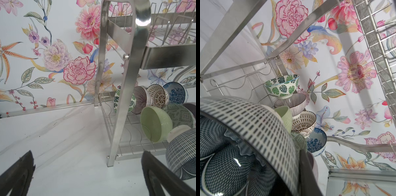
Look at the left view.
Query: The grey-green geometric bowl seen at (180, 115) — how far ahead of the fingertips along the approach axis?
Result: 24 cm.
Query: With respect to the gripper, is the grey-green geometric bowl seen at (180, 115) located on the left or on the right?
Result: Right.
